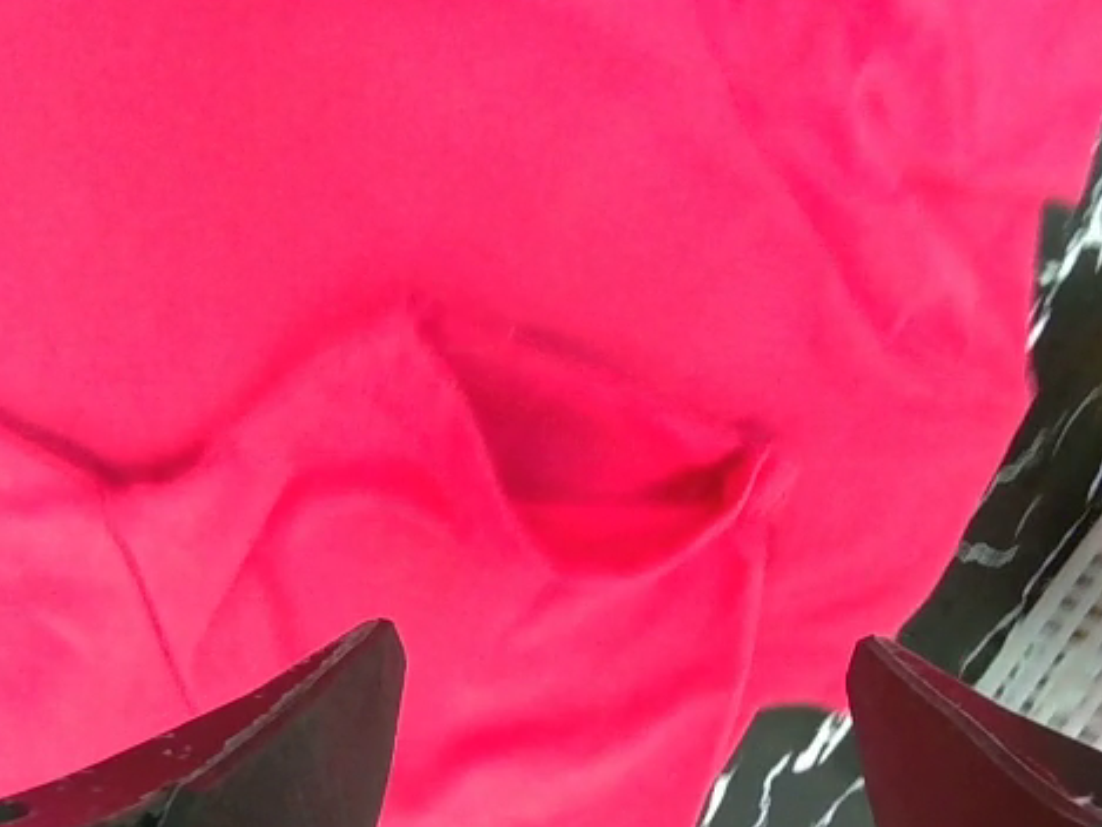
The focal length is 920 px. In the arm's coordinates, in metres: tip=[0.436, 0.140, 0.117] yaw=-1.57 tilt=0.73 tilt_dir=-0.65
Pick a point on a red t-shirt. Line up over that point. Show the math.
Red t-shirt: pixel (555, 318)
Spot straight below the gripper: (437, 511)
Error right in the image ~ 0.035 m
Error up in the image ~ 0.046 m
Image right, in the arm's axes = (cos(yaw), sin(yaw)) = (cos(-1.57), sin(-1.57)) = (0.001, -1.000)
Image up, in the arm's axes = (-sin(yaw), cos(yaw)) = (1.000, 0.001)
Move = error right * image right + error up * image up = 0.035 * (0.001, -1.000) + 0.046 * (1.000, 0.001) = (0.046, -0.035) m
Target = tip + move = (0.436, 0.140) + (0.046, -0.035) = (0.482, 0.105) m
Distance to move = sqrt(0.046**2 + (-0.035)**2) = 0.058 m
Lined up before moving (within 0.02 m)? 0.058 >= 0.02, so no
